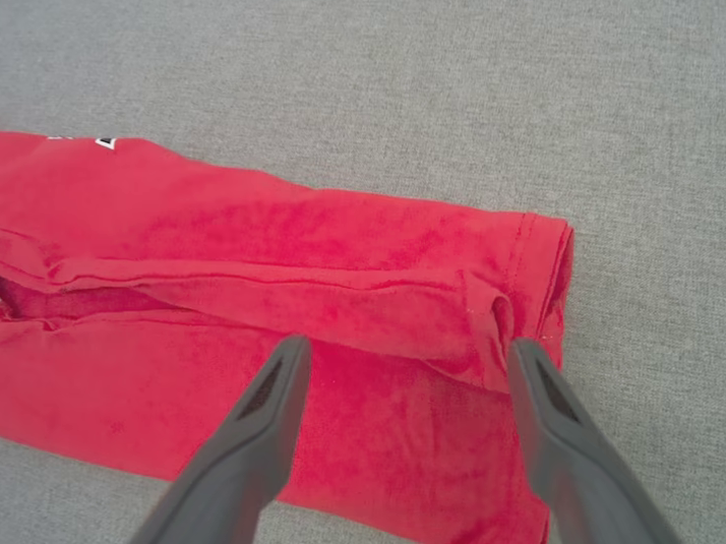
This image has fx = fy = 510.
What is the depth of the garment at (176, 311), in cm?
22.7
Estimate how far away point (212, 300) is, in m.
0.208
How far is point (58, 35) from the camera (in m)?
0.339
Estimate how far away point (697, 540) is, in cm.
16.9
